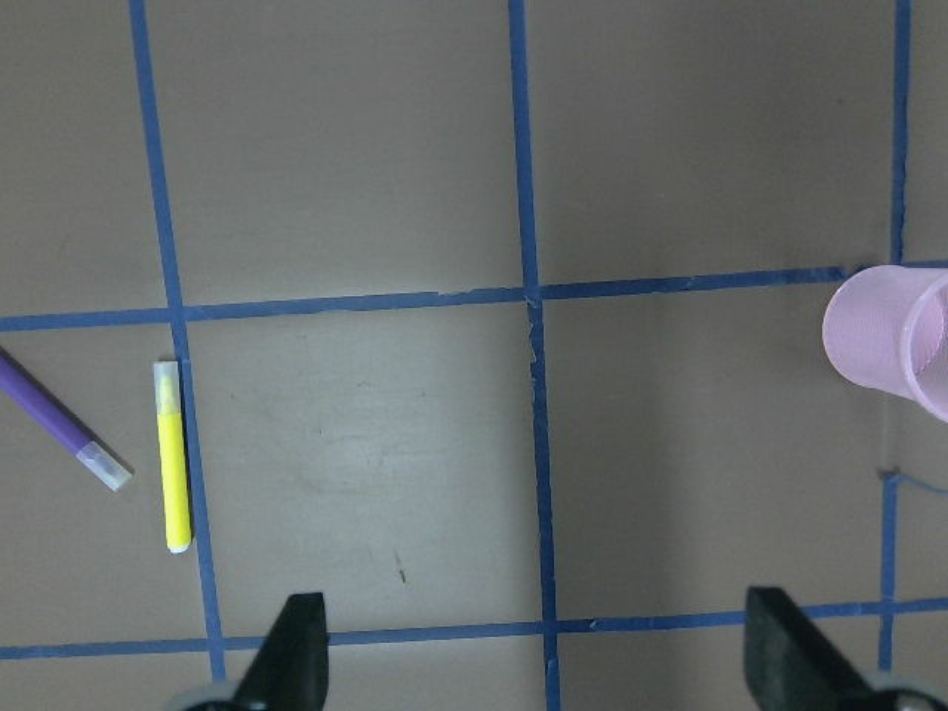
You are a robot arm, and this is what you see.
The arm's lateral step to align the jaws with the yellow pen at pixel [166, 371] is 22 cm to the left.
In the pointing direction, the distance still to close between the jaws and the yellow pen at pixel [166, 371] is 30 cm.
